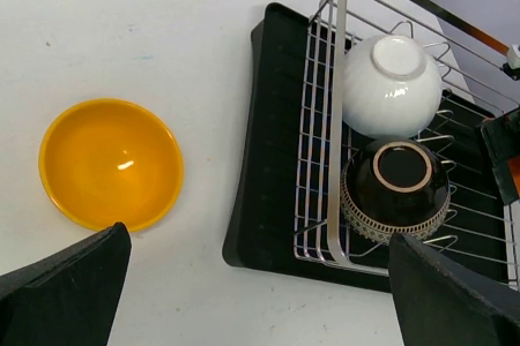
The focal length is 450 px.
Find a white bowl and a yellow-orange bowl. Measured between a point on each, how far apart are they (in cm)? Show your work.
White bowl: at (391, 76), depth ≈ 43.4 cm
Yellow-orange bowl: at (109, 155), depth ≈ 39.2 cm
Gap in the image plane ≈ 26.7 cm
Depth gap = 43.4 - 39.2 = 4.2 cm
Total distance = sqrt(gap in the image plane^2 + depth gap^2) = sqrt(26.7^2 + 4.2^2) = 27.0 cm
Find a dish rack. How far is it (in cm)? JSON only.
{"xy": [489, 235], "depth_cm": 61.2}
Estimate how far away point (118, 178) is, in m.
0.395
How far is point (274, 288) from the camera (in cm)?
47.5
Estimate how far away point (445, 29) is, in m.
0.759
